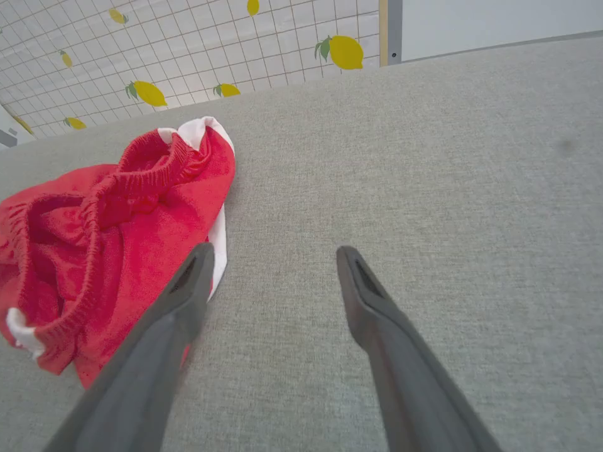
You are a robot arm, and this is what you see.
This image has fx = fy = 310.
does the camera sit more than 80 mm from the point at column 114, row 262 yes
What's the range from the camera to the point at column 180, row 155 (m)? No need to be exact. Around 0.22 m.
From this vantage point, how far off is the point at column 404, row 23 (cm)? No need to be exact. It's 89 cm away.
